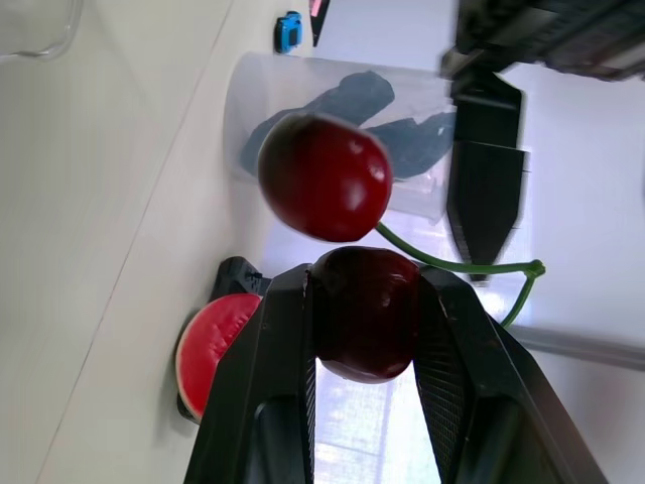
The spot at pixel [370, 154] has a depth from the camera of 3.3 inches.
The spot at pixel [300, 220] has a depth from the camera of 3.3 inches.
The spot at pixel [461, 65] has a depth from the camera of 6.0 inches.
